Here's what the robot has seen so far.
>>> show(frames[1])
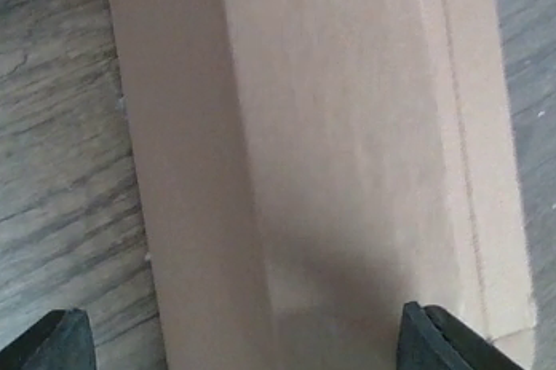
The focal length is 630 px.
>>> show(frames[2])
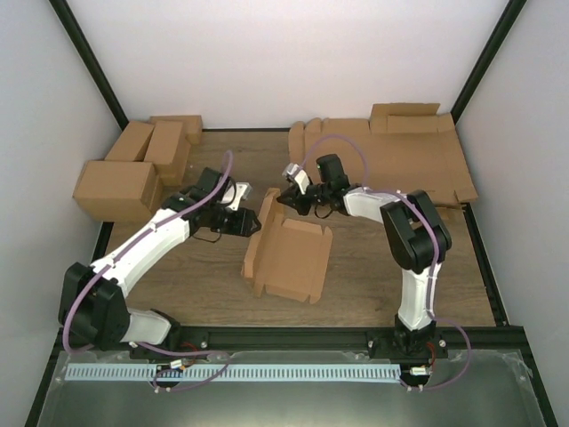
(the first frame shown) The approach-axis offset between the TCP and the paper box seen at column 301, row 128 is 2 centimetres.
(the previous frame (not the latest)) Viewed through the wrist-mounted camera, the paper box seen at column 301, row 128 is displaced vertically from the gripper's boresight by 3 centimetres up.
